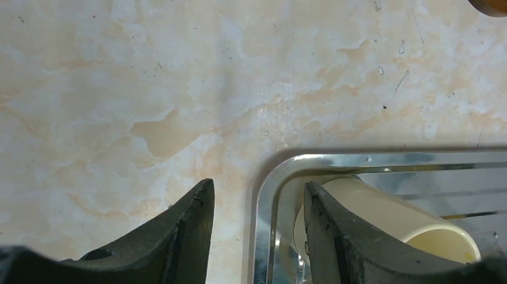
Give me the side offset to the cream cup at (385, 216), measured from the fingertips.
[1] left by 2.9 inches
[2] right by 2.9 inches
2

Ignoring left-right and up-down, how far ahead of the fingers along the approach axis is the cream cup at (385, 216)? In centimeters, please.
1.7 centimeters.

